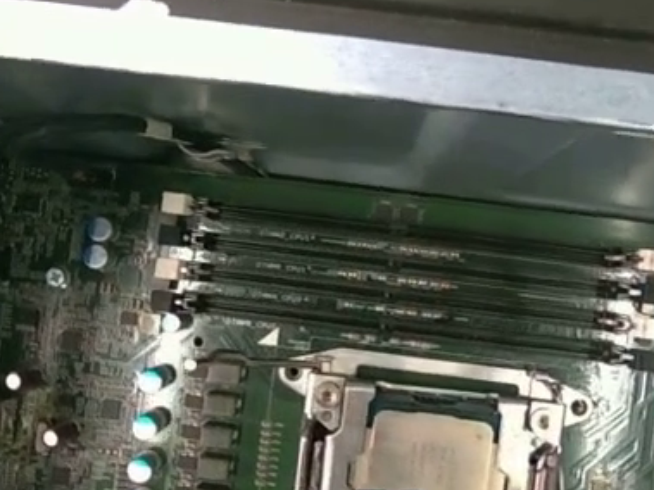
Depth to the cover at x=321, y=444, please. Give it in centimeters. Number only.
21.8
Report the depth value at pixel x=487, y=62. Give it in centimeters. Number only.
7.7
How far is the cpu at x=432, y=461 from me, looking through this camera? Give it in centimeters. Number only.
21.4
